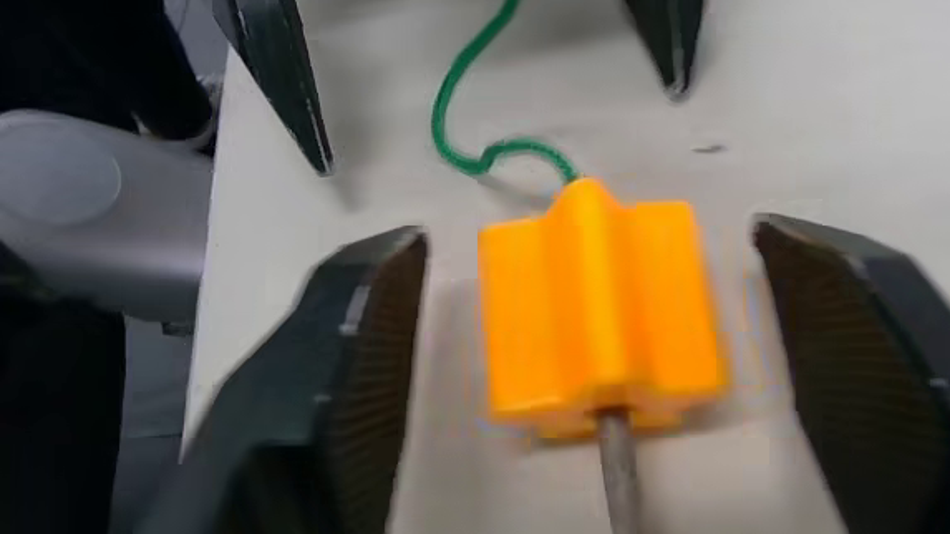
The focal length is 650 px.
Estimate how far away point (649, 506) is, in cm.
9.4
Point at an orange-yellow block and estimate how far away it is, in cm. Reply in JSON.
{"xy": [599, 302], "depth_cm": 8.4}
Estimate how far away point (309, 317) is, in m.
0.069
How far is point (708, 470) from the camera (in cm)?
9.6
